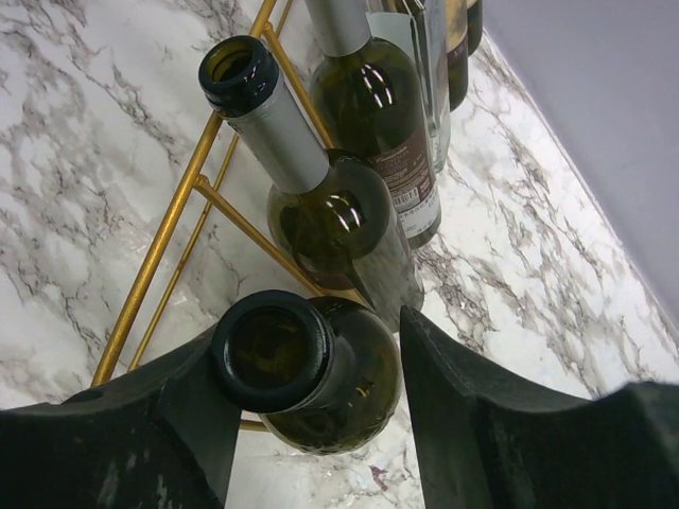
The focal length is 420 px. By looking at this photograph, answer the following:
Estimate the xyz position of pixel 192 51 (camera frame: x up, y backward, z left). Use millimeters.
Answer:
(196, -392, 143)

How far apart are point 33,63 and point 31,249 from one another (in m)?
0.155

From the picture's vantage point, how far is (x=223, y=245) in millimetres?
367

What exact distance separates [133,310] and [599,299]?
0.609 metres

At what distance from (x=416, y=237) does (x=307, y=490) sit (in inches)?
9.52

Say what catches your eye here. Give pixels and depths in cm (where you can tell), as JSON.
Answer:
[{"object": "gold wire wine rack", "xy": [160, 245]}, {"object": "wine bottle", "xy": [318, 371], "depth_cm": 9.8}]

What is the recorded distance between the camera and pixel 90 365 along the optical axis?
0.307 metres

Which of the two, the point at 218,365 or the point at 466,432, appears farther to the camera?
the point at 218,365

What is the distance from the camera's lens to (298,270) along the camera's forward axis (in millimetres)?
236

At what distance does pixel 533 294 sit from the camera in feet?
1.698

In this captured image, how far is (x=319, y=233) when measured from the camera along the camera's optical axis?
8.58 inches

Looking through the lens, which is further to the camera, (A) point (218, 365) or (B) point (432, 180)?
(B) point (432, 180)

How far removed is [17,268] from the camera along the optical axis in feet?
0.985

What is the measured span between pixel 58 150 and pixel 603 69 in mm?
616

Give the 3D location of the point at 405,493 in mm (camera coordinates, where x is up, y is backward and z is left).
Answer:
(-224, -391, -60)

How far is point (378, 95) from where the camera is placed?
0.250 m

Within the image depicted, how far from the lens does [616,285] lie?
1.949 feet

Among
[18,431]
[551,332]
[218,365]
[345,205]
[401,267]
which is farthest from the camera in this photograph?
[551,332]
